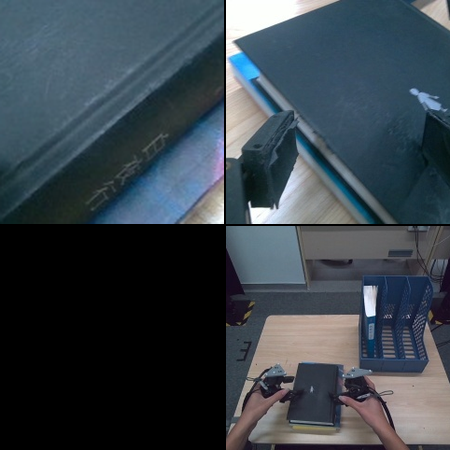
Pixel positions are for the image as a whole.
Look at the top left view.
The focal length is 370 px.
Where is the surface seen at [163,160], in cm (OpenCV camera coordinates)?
(1.9, 1.8, 13.7)

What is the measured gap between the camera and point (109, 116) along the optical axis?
10.8 centimetres

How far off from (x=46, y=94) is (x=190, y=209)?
0.06 meters

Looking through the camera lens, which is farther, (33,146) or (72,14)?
(72,14)

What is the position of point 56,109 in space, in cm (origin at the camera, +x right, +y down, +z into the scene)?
(-1.7, -0.1, 11.2)

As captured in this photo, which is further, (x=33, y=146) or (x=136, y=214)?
(x=136, y=214)

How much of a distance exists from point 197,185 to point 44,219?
55 mm

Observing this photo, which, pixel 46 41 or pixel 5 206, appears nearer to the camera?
pixel 5 206

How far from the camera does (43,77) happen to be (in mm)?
118

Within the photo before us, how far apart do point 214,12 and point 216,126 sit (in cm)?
4.4

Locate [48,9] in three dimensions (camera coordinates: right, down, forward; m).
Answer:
(-0.023, -0.038, 0.133)

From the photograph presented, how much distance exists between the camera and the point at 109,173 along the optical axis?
11.5 cm

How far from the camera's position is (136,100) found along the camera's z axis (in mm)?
110

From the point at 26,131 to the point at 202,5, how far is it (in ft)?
0.23

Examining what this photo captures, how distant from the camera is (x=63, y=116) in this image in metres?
0.11

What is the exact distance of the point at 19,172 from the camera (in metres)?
0.10

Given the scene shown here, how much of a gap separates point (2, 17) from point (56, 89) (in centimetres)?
4.1

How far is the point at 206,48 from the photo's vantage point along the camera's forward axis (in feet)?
0.38

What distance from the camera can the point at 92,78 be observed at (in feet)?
0.38

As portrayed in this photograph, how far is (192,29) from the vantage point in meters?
0.12

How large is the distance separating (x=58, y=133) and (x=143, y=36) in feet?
0.14
